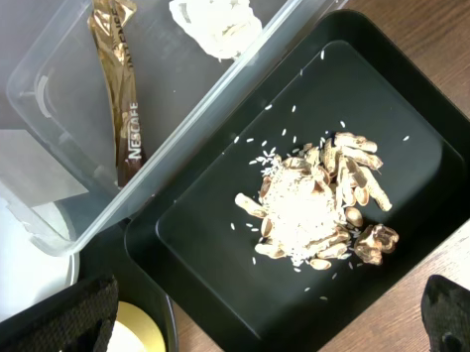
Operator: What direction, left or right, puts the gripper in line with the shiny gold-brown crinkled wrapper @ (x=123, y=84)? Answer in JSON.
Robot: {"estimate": "left"}
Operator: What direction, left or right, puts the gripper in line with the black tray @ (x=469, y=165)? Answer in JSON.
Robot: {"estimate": "right"}
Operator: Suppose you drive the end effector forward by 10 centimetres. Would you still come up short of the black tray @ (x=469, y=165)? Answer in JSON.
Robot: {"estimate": true}
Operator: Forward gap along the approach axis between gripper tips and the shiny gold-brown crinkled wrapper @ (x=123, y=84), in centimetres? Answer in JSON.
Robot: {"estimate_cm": 20.8}
